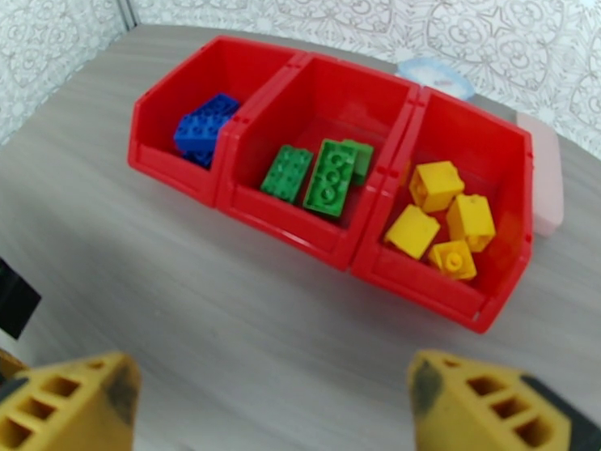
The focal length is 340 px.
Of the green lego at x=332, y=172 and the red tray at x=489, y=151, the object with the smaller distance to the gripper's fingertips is the green lego.
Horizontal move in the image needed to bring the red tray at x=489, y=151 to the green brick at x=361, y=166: left.
